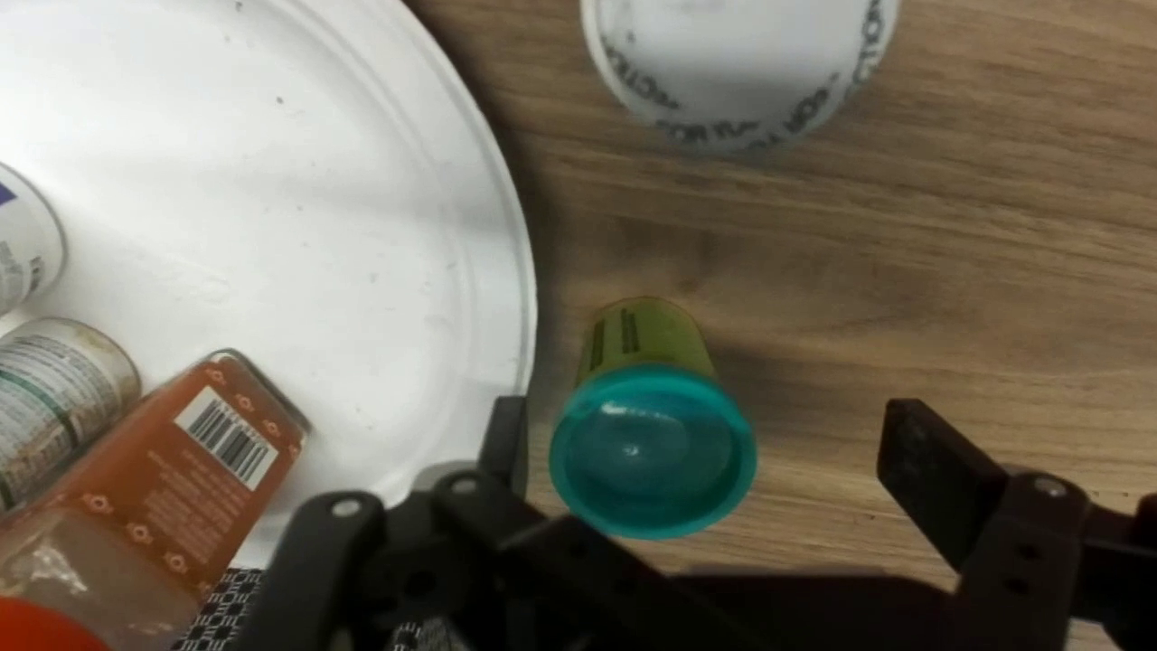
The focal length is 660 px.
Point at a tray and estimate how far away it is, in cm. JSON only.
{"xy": [361, 172], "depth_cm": 18.4}
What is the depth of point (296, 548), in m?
0.10
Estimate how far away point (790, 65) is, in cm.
9.2
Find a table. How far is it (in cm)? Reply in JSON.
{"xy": [995, 262], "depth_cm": 19.3}
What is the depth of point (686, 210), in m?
0.19
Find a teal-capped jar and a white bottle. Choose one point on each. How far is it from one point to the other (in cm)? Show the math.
Teal-capped jar: pixel (644, 421), depth: about 16.2 cm
White bottle: pixel (741, 70), depth: about 9.2 cm
Offset in the image plane: about 5.9 cm
Depth offset = 16.2 - 9.2 = 7.0 cm
Straight-line distance = sqrt(offset in the image plane^2 + depth offset^2) = sqrt(5.9^2 + 7.0^2) = 9.2 cm
